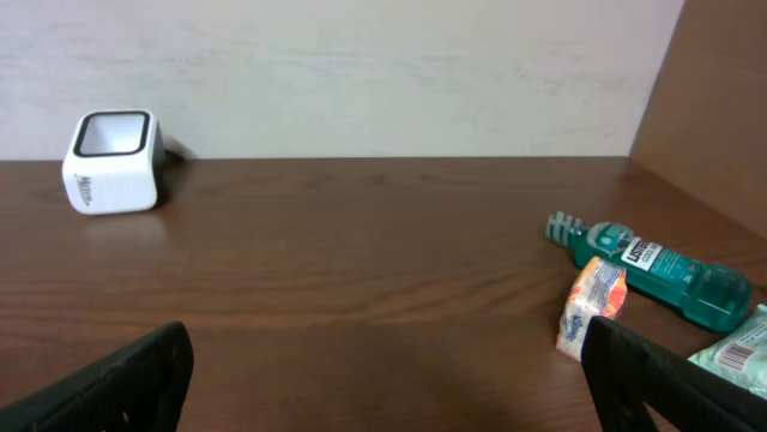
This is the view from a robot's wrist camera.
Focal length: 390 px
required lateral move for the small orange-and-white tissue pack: Right.
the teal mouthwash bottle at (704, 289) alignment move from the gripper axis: 28.0 cm right / 12.8 cm down.
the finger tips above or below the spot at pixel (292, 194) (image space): Below.
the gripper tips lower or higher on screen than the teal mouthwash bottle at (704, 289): Lower.
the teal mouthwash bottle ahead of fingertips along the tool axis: 20.7 cm.
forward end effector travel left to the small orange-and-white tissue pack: 17.6 cm.
